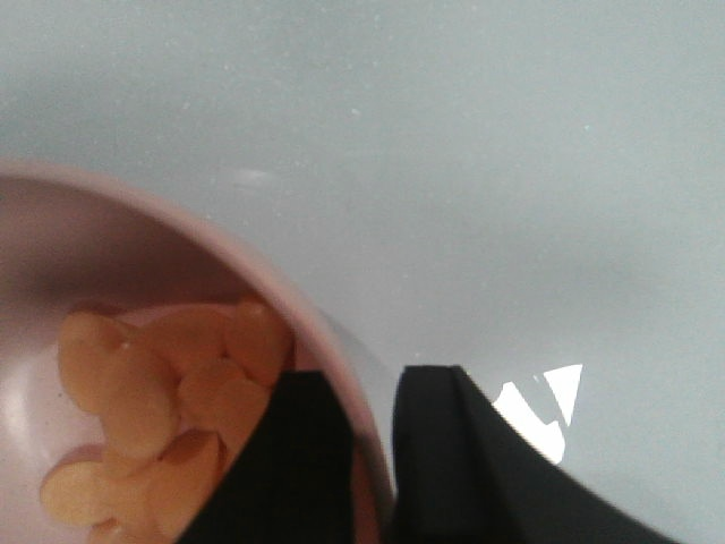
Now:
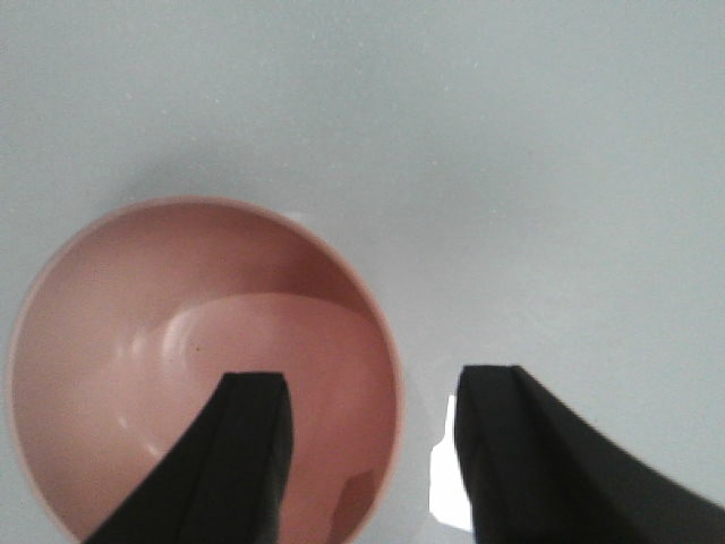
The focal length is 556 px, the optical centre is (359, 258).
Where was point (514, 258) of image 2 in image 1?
[586, 166]
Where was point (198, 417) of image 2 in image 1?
on the gripper
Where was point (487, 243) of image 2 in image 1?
[538, 145]
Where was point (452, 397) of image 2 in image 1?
[502, 399]
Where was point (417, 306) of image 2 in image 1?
[432, 263]
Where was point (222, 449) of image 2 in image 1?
on the gripper
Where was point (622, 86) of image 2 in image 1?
out of view
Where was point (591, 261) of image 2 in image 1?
[719, 154]
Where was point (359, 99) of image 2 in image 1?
out of view
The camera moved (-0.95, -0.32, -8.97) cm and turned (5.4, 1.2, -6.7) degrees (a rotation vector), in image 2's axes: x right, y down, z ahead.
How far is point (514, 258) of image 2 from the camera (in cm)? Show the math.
Same point in image 1: (586, 166)
Lens distortion: small
Without the rotation = (586, 166) rotated by (-5.4, -1.2, 6.7) degrees = (577, 245)
Shift in x = 577 - 514 = 63 px
Pixels from centre = 577 - 359 = 218 px
Depth = (focal length * move right - pixels from centre * move ahead) / shift = (556 * (-0.95) - 218 * (-8.97)) / 63 = (-528.2 - (-1955.46)) / 63 = 1427.26 / 63 = 22.7 cm
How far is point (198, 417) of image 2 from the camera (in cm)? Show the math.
Same point in image 1: it moves with the camera, so can't triangulate
Estimated depth ≈ 9.2 cm
